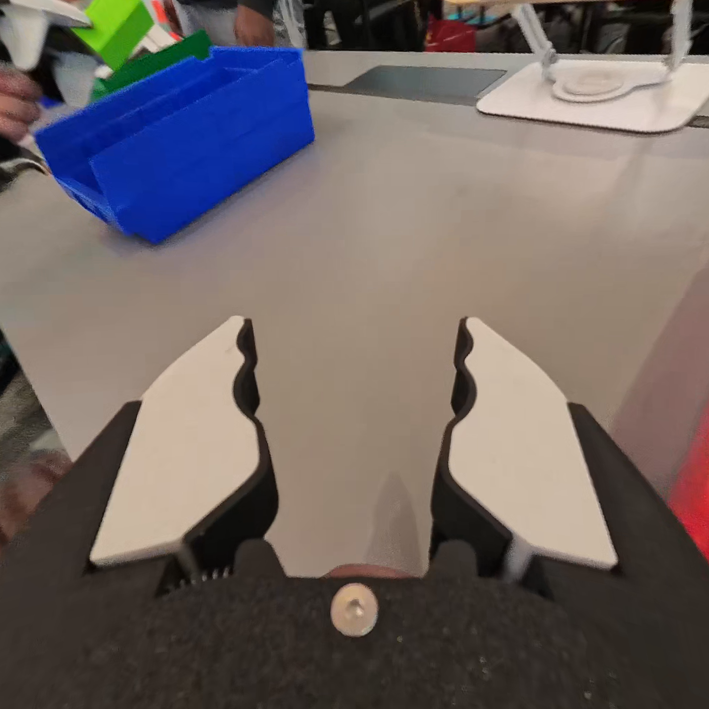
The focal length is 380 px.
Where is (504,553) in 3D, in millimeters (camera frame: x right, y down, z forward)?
(25, 33, 65)

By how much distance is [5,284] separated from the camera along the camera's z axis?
1.507ft

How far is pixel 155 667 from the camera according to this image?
45 mm

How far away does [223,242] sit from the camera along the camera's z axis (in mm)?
413

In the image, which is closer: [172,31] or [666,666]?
[666,666]

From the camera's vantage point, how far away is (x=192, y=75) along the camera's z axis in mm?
549

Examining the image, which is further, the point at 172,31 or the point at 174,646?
the point at 172,31

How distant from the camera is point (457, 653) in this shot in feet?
0.15

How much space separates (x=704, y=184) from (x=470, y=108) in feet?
0.95

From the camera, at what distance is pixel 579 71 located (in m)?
0.46

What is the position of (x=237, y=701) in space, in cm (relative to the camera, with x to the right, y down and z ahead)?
(-1.3, 3.8, 4.3)

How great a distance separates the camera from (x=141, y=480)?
0.232ft

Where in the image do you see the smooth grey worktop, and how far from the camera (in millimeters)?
[396,226], 364 millimeters

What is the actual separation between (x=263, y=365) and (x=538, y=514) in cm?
24.8

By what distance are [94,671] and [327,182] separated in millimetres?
468

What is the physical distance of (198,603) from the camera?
51 mm

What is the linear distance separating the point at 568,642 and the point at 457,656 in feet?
0.05

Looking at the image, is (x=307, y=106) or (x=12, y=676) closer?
(x=12, y=676)
